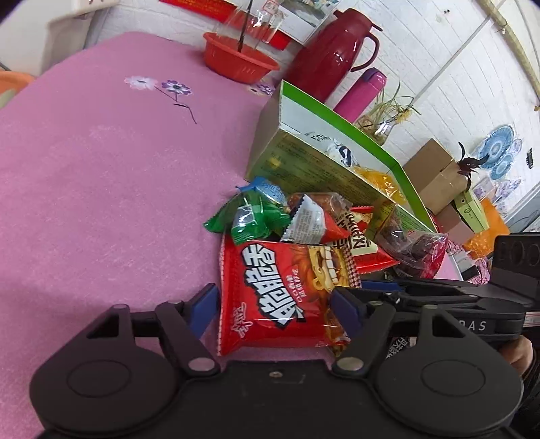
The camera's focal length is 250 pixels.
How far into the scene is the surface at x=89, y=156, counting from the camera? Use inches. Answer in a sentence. The surface at x=89, y=156 sits about 6.4 in away.
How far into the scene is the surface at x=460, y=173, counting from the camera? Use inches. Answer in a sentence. The surface at x=460, y=173 sits about 28.7 in away.
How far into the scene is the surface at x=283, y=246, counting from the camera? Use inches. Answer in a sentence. The surface at x=283, y=246 sits about 7.3 in away.
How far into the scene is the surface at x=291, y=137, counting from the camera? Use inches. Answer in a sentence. The surface at x=291, y=137 sits about 8.9 in away.
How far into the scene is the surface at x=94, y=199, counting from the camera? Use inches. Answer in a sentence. The surface at x=94, y=199 sits about 5.8 in away.
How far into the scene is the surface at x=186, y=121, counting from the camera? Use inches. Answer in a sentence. The surface at x=186, y=121 sits about 10.5 in away.
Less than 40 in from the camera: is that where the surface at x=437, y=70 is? Yes
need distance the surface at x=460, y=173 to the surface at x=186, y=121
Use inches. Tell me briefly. Just about 36.2 in.
